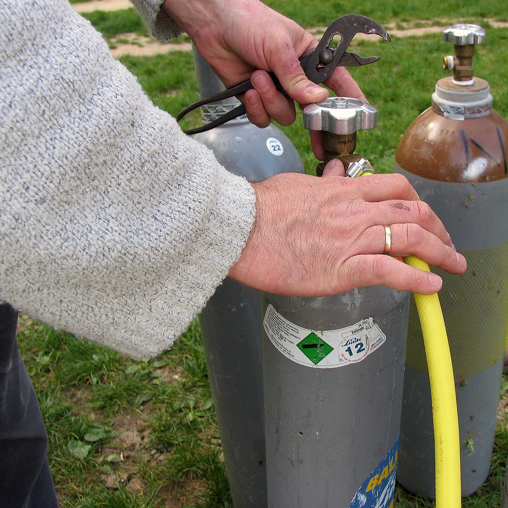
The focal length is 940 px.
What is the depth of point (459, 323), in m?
1.047
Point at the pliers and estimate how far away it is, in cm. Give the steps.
Pixel: (309, 62)
Edge pixels: (185, 130), (380, 26)
Span in the image = sqrt((380 - 185)^2 + (130 - 26)^2) = 221 px
True span: about 22.0 cm
Depth = focal length * true span / span in the image = 940 * 22.0 / 221 = 93.6 cm
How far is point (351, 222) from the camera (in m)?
0.756
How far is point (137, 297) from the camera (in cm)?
72.5
